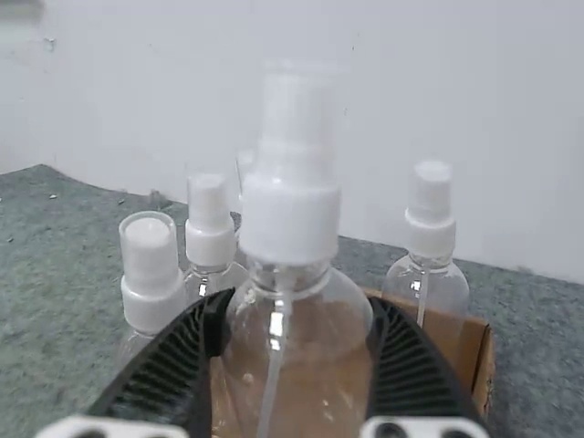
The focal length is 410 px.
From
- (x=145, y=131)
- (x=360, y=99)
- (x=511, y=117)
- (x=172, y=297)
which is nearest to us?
(x=172, y=297)

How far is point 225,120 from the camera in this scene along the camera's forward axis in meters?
0.423

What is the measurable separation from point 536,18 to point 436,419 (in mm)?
305

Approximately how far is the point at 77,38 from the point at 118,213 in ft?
0.656

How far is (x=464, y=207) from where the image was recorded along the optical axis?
1.173ft

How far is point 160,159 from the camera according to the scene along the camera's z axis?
1.587 feet

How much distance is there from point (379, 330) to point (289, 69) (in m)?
0.312

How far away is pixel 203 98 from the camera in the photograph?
0.423 metres

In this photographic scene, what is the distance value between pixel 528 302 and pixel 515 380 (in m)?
0.085

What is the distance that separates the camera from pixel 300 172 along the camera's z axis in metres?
0.091

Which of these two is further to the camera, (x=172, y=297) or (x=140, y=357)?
(x=172, y=297)

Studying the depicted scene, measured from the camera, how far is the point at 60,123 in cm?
53.1

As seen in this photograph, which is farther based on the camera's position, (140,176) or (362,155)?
(140,176)

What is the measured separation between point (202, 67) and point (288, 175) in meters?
0.360

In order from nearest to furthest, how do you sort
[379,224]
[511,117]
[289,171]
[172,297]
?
[289,171], [172,297], [511,117], [379,224]

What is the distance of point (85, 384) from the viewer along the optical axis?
26.4 cm

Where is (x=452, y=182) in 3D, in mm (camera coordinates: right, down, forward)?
(130, -31, 354)

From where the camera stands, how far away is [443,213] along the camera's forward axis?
0.172 meters

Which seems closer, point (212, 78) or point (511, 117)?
point (511, 117)

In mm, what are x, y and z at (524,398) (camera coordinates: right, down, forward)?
(134, 107, 247)

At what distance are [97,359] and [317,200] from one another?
0.257 meters

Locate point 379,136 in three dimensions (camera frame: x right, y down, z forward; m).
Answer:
(0.069, -0.073, 0.363)

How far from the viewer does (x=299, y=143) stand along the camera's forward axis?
0.090 meters
